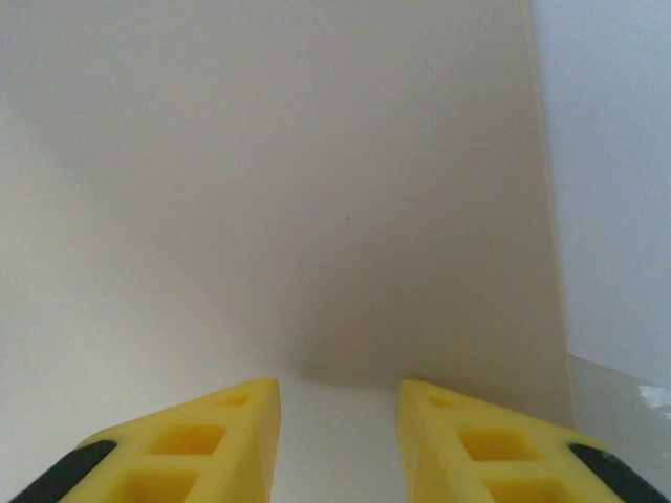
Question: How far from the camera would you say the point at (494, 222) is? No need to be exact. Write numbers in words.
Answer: seventy-nine millimetres

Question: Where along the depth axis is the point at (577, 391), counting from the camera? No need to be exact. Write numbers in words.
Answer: eighty-two millimetres

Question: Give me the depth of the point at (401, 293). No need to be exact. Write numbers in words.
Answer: eighty-nine millimetres

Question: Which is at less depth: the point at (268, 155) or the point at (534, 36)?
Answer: the point at (534, 36)

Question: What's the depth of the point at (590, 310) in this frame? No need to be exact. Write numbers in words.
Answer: seventy-seven millimetres

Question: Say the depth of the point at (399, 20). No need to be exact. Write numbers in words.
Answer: seventy-six millimetres

